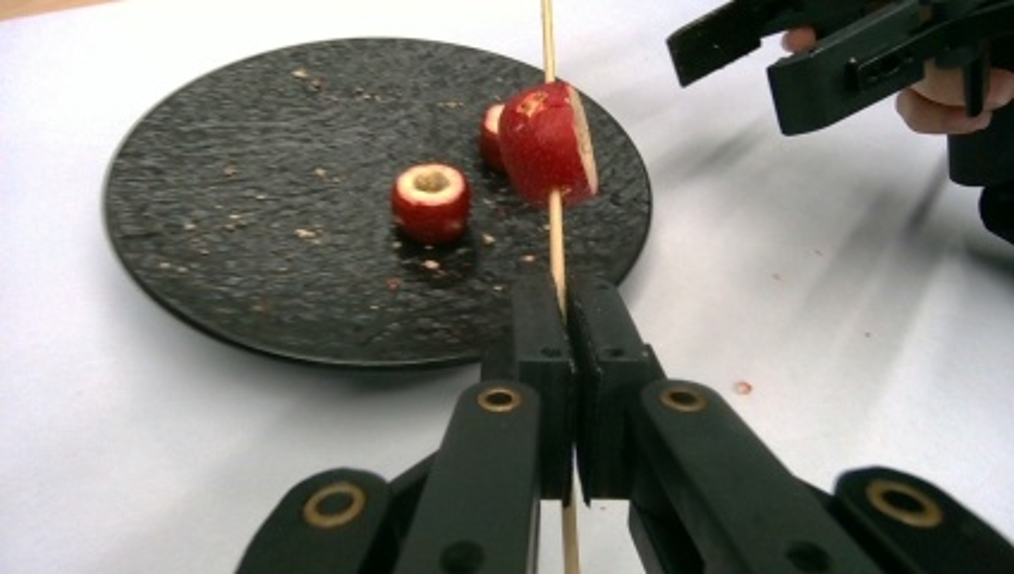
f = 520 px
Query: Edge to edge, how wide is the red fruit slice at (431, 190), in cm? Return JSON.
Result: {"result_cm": 2.8}
